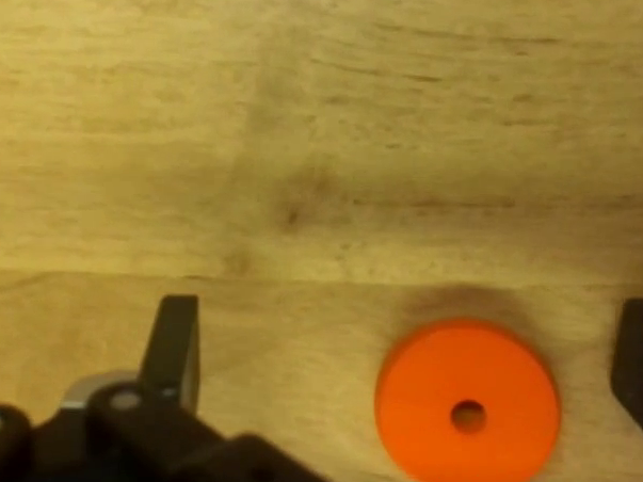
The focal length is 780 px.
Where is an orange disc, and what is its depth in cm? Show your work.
Pixel: (467, 406)
Edge pixels: (375, 400), (559, 411)
Apparent span = sqrt((559 - 375)^2 + (411 - 400)^2) = 184 px
Physical span: about 3.6 cm
Distance from the camera = focal length * physical span / apparent span = 780 * 3.6 / 184 = 15.3 cm
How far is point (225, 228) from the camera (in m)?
0.172
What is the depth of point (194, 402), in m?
0.137
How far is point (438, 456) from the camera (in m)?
0.159
